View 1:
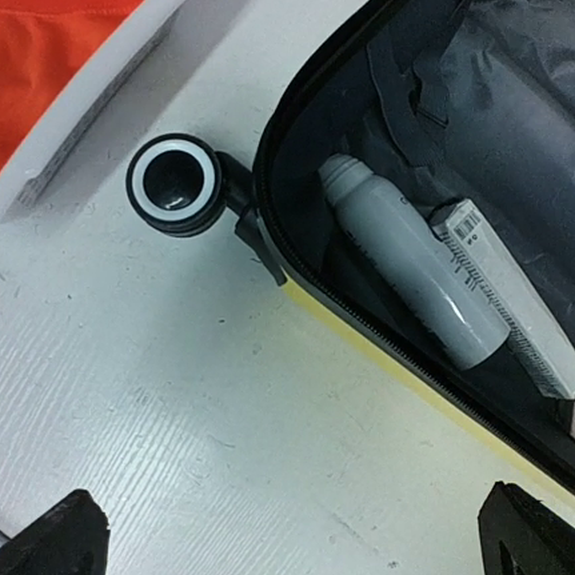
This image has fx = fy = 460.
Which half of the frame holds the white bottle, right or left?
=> Right
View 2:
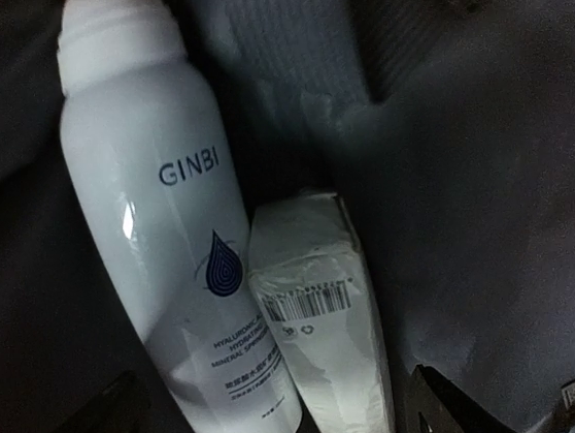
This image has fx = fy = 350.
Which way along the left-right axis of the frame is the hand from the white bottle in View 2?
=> Right
